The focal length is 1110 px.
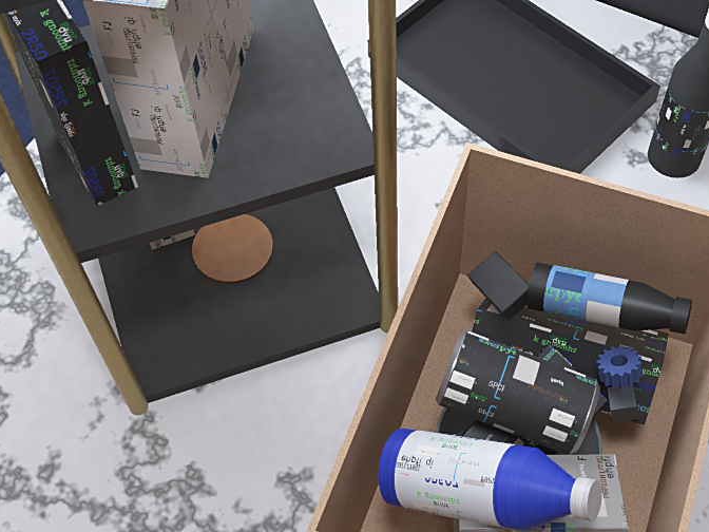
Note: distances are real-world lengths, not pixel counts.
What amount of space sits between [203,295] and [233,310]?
0.038 meters

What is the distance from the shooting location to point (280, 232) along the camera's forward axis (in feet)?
3.904

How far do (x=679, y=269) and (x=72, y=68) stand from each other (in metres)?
0.572

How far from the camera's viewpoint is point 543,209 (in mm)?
1019

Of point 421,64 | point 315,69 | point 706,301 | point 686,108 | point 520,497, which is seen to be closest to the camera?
point 520,497

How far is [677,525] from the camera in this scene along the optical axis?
81.3cm

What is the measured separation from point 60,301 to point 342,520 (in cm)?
43.1

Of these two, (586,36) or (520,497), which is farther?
(586,36)

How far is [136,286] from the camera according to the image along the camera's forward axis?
1.162 metres

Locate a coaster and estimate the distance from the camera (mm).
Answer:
[232, 249], 1176 mm

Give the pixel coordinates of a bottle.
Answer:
(481, 481)

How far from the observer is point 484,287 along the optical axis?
0.997 metres

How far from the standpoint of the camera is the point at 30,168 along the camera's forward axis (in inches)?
29.92

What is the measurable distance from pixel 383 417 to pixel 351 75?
1.662 ft

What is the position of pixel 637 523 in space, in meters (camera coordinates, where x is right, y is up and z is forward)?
(0.263, -0.239, 1.024)

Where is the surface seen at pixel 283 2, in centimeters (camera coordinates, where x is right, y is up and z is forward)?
(-6.4, 23.6, 99.6)

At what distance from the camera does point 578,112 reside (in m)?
1.275

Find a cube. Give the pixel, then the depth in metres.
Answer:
[623, 403], 0.951 metres

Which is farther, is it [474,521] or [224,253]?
[224,253]

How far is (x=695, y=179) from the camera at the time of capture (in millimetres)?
1224
